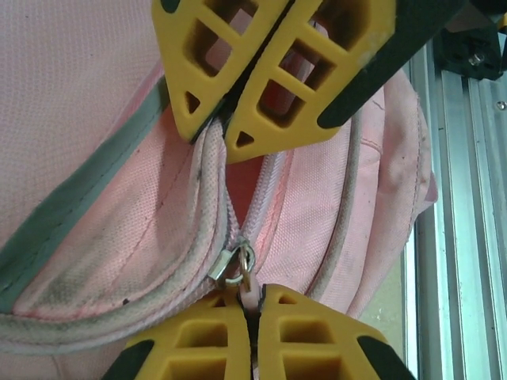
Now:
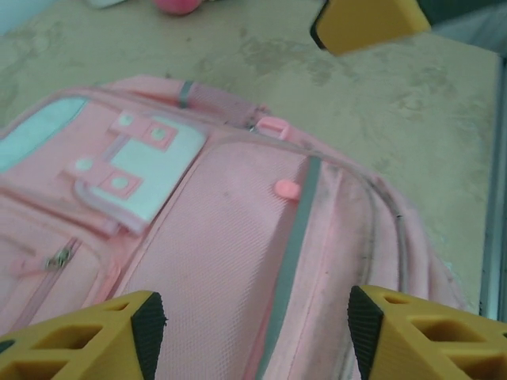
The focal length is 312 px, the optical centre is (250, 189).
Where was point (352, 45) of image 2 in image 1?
moved
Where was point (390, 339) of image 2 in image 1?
on the gripper
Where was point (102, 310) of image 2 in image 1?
on the gripper
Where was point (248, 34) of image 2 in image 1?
out of view
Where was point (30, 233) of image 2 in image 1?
out of view
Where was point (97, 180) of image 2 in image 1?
out of view
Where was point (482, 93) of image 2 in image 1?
out of view
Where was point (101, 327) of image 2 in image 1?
on the gripper
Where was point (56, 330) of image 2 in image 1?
on the gripper
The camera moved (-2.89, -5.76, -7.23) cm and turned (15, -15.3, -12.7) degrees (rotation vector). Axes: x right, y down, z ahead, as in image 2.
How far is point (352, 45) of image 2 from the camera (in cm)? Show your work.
In image 1: it moved, so can't triangulate
Depth ≈ 10.5 cm
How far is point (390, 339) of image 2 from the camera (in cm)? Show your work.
In image 1: it moves with the camera, so can't triangulate
Depth ≈ 6.7 cm
